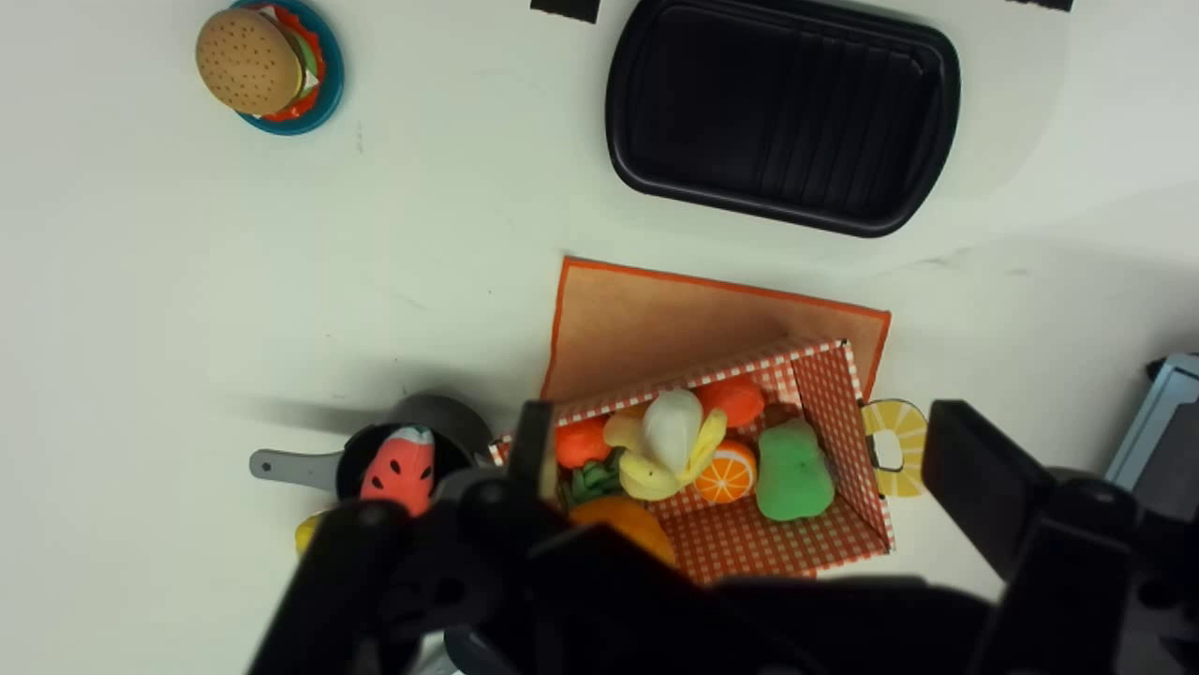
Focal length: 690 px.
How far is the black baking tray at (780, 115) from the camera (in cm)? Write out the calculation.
Physical size ≈ 26.1 cm
Opposite edges: (609, 73), (951, 143)
Size in pixels = sqrt((951 - 609)^2 + (143 - 73)^2) = 349 px
Depth = focal length * physical size / size in pixels = 690 * 26.1 / 349 = 51.6 cm
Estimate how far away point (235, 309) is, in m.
0.58
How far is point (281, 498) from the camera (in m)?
0.63
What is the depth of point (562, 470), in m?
0.58
